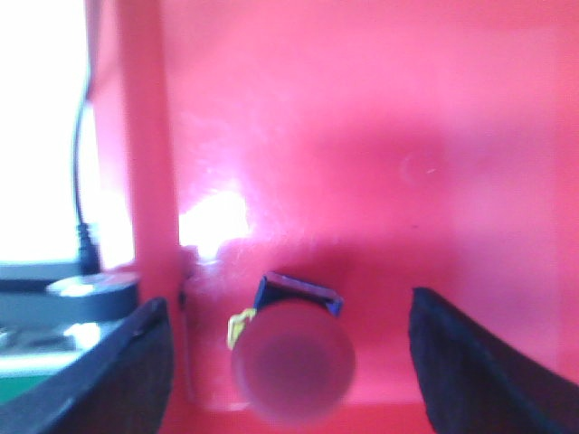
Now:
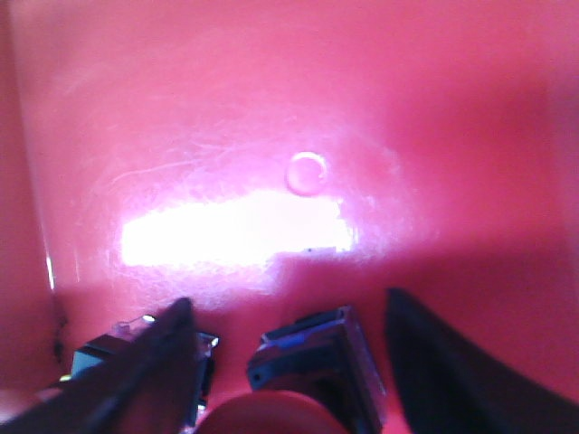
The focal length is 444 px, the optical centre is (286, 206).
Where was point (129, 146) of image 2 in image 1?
[269, 128]
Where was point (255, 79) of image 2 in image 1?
[386, 89]
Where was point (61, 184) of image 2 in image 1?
[199, 154]
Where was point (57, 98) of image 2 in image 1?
[203, 77]
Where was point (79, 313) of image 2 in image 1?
[205, 268]
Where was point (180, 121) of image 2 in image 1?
[318, 114]
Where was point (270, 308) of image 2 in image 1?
[379, 271]
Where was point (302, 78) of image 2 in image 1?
[423, 94]
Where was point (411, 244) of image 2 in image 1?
[490, 228]
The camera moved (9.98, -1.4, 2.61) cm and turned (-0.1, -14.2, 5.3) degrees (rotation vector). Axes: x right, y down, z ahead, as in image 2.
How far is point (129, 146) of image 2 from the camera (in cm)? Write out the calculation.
Same point in image 1: (269, 128)
Lens distortion: small
Corrected for the turn = (269, 128) rotated by (0.1, 14.2, -5.3) degrees = (373, 122)
Disparity in x = 373 - 129 = 244 px
Pixels from centre = 373 - 286 = 87 px
Depth = (focal length * move right - pixels from centre * move ahead) / disparity = (444 * 9.98 - 87 * 2.61) / 244 = (4431.12 - 227.07) / 244 = 4204.05 / 244 = 17.2 cm
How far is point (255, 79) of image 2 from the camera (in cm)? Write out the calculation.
Same point in image 1: (386, 89)
Lens distortion: small
Corrected for the turn = (386, 89) rotated by (0.1, 14.2, -5.3) degrees = (498, 63)
Disparity in x = 498 - 255 = 243 px
Pixels from centre = 498 - 286 = 212 px
Depth = (focal length * move right - pixels from centre * move ahead) / disparity = (444 * 9.98 - 212 * 2.61) / 243 = (4431.12 - 553.32) / 243 = 3877.8 / 243 = 16.0 cm
